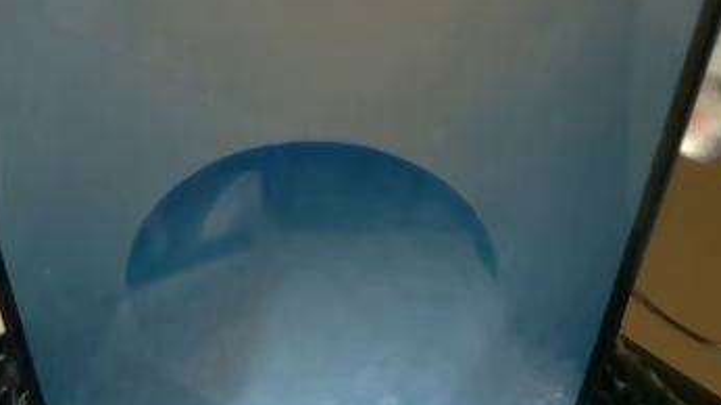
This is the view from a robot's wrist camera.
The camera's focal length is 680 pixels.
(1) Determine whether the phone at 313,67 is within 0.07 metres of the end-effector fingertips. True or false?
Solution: True
